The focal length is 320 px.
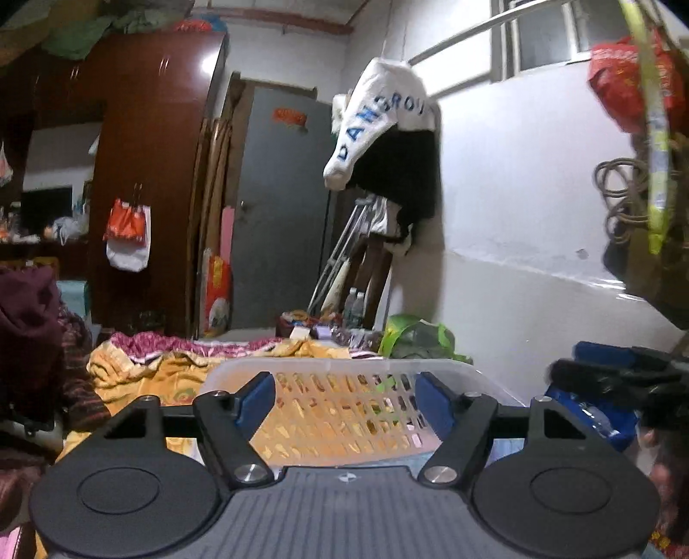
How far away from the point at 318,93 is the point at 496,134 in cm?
209.6

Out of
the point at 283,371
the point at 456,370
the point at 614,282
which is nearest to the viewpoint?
the point at 283,371

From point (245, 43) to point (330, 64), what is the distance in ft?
2.676

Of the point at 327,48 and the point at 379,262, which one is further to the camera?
the point at 327,48

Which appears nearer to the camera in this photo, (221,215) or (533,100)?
(533,100)

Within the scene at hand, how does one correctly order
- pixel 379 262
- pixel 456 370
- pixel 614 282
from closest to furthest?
pixel 456 370 → pixel 614 282 → pixel 379 262

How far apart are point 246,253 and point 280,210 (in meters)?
0.436

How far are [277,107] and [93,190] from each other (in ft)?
5.049

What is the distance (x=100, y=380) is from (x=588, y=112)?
1650 mm

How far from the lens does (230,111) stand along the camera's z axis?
222.6cm

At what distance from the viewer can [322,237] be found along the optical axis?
2.649 m

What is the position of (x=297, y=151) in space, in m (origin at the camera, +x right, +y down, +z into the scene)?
(-0.375, -1.235, 2.349)

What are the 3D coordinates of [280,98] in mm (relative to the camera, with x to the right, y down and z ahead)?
(-514, -1662, 2156)

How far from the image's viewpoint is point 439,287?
1235 mm

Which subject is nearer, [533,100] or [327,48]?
[533,100]

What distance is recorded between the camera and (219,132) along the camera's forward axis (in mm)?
2167

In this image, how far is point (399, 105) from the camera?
3.670 feet

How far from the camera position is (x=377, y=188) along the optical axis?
45.33 inches

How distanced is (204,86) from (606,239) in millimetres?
2362

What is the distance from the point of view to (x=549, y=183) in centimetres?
74.2

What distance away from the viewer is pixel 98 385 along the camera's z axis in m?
0.744

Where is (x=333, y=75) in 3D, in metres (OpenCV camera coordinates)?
(-0.093, -2.089, 2.382)

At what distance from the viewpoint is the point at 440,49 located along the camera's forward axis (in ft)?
3.043
